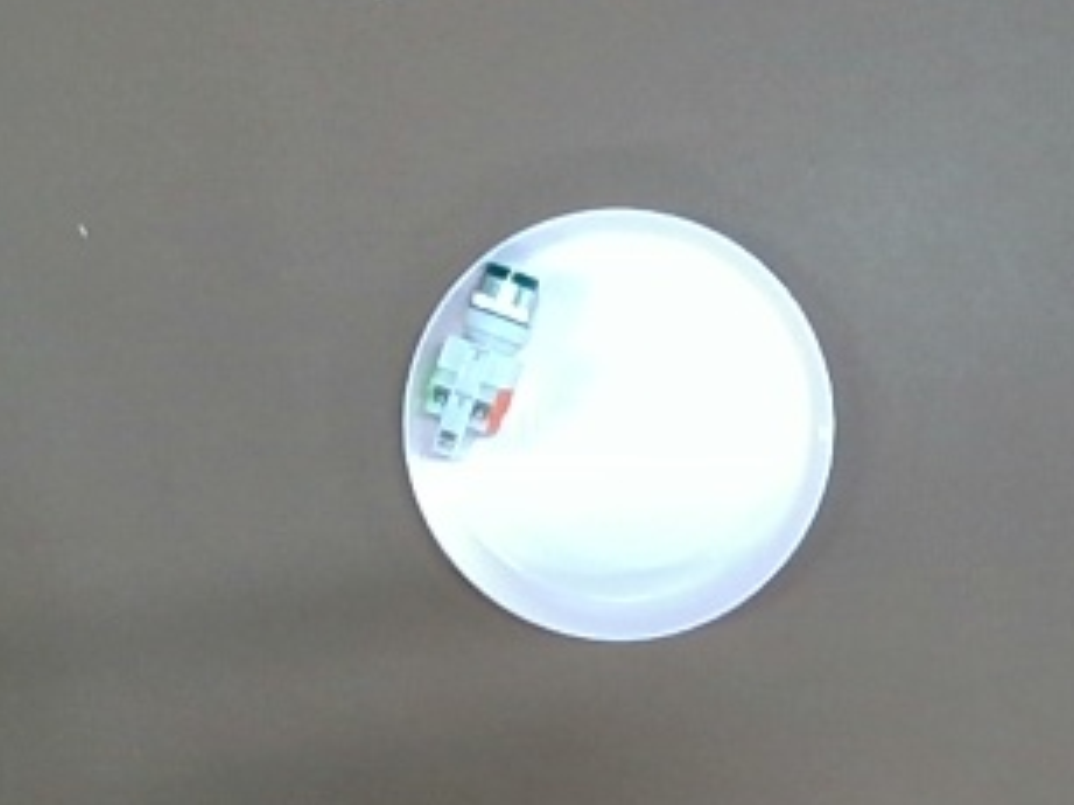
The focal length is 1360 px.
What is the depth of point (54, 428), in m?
0.60
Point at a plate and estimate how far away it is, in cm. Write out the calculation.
Position in the image: (645, 484)
Opposite edges: (404, 423), (834, 423)
Apparent size = 834 - 404 = 430 px
Physical size ~ 18.4 cm
Depth = focal length * physical size / apparent size = 1360 * 18.4 / 430 = 58.2 cm
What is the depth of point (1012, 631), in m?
0.60
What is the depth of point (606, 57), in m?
0.58
